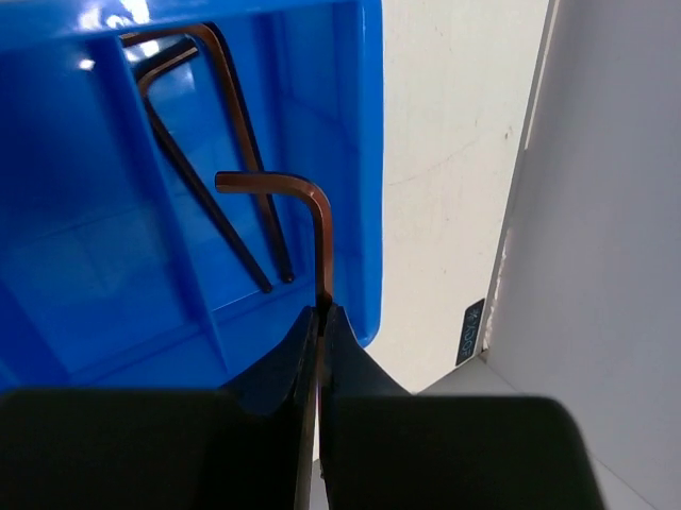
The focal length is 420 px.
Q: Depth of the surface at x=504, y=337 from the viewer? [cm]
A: 57.5 cm
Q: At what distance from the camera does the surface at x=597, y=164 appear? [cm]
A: 37.5 cm
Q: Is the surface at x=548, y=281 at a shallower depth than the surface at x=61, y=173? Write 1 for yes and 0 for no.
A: 0
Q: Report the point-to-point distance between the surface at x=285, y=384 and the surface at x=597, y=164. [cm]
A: 40.1 cm
